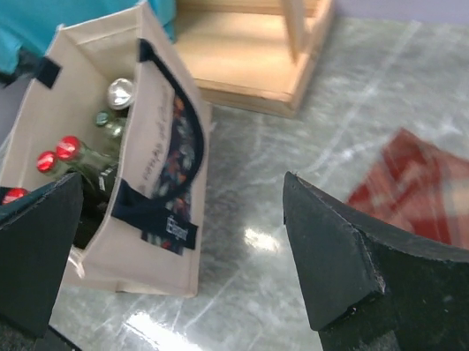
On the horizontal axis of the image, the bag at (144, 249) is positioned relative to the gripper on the left.
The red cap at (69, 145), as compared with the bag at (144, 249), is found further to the left in the image.
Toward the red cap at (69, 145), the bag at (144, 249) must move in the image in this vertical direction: up.
